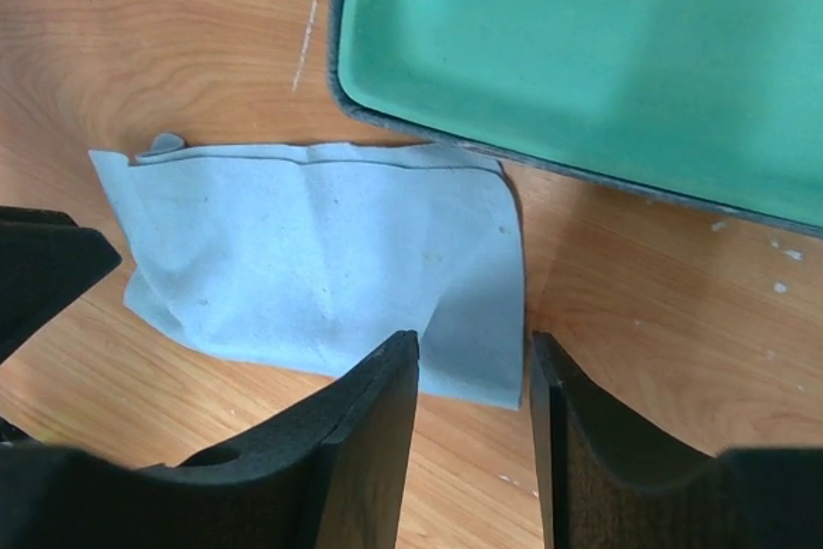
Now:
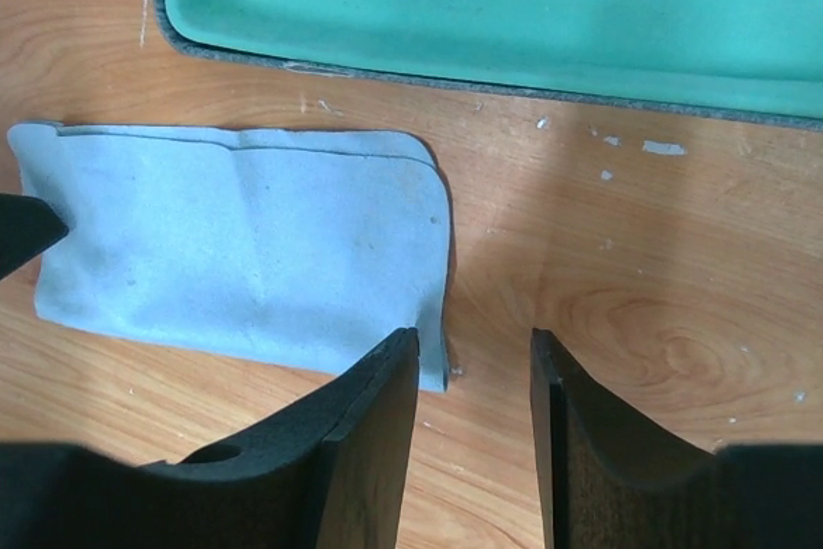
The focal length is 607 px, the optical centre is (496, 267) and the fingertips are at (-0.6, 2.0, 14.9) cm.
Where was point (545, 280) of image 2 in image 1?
[690, 380]
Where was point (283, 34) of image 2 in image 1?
[457, 108]
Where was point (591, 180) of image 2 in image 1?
[762, 291]
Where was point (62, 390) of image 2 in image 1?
[163, 398]
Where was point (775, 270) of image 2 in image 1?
out of view
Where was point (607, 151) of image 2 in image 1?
[785, 264]
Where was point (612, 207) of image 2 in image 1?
[781, 321]
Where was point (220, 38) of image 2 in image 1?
[391, 106]
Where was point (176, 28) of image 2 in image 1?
[346, 91]
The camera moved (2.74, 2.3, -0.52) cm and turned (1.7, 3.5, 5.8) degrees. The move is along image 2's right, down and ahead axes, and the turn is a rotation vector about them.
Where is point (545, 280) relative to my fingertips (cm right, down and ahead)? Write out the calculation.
In image 1: (690, 380)
Lens distortion: small
With the camera's turn undone = (690, 380) rotated by (-1.7, -3.5, -5.8) degrees = (662, 378)
Shift in x = 662 - 545 = 117 px
Pixels from centre = 662 - 496 = 166 px
Depth = (focal length * move right - pixels from centre * move ahead) / shift = (607 * 2.74 - 166 * (-0.52)) / 117 = (1663.18 - (-86.32)) / 117 = 1749.5 / 117 = 15.0 cm
Right of the camera = (x - centre x) * depth / focal length = (545 - 496) * 15.0 / 607 = 1.2 cm
Down from the camera = (y - centre y) * depth / focal length = (280 - 267) * 15.0 / 607 = 0.3 cm
From the fingertips = (right, down, depth) - fingertips = (1.2, 0.3, 15.0) - (-0.6, 2.0, 14.9) = (1.8, -1.7, 0.1) cm
Between the fingers? maybe
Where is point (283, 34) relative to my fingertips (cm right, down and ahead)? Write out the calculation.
In image 1: (457, 108)
Lens distortion: small
With the camera's turn undone = (457, 108) rotated by (-1.7, -3.5, -5.8) degrees = (405, 133)
Shift in x = 405 - 283 = 122 px
Pixels from centre = 405 - 496 = -91 px
Depth = (focal length * move right - pixels from centre * move ahead) / shift = (607 * 2.74 - (-91) * (-0.52)) / 122 = (1663.18 - 47.32) / 122 = 1615.86 / 122 = 13.2 cm
Right of the camera = (x - centre x) * depth / focal length = (283 - 496) * 13.2 / 607 = -4.6 cm
Down from the camera = (y - centre y) * depth / focal length = (34 - 267) * 13.2 / 607 = -5.1 cm
From the fingertips = (right, down, depth) - fingertips = (-4.6, -5.1, 13.2) - (-0.6, 2.0, 14.9) = (-4.0, -7.1, -1.7) cm
Between the fingers? no
